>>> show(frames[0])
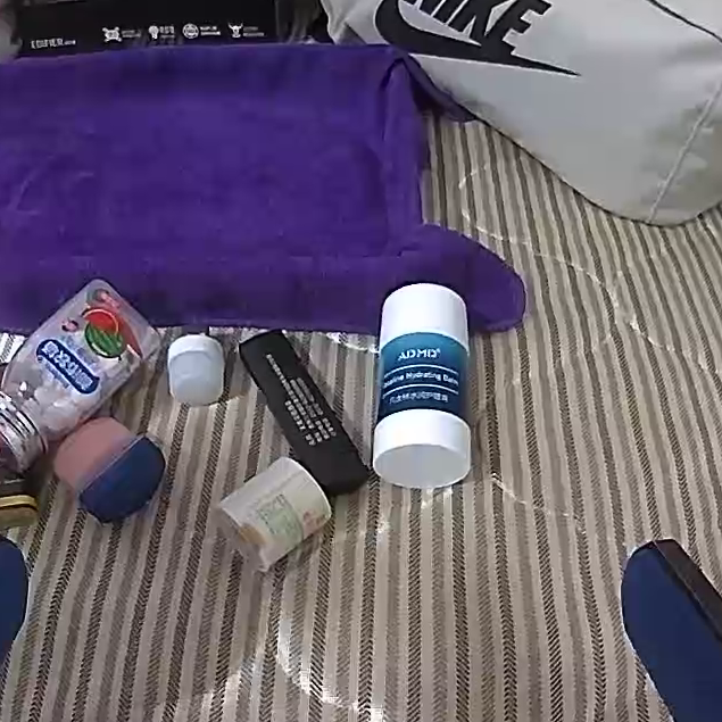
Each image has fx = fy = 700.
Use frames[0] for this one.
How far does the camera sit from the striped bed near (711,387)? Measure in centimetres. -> 28.7 centimeters
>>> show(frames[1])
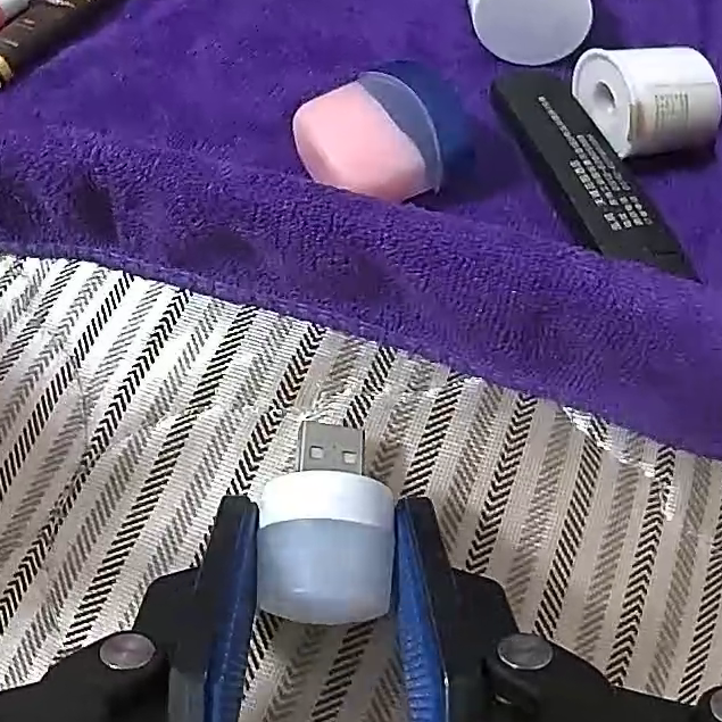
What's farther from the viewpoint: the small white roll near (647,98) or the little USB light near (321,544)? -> the small white roll
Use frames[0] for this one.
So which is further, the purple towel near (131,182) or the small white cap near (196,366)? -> the purple towel
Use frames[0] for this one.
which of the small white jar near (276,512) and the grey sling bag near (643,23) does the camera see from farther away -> the grey sling bag
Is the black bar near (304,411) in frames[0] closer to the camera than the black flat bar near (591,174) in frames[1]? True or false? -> false
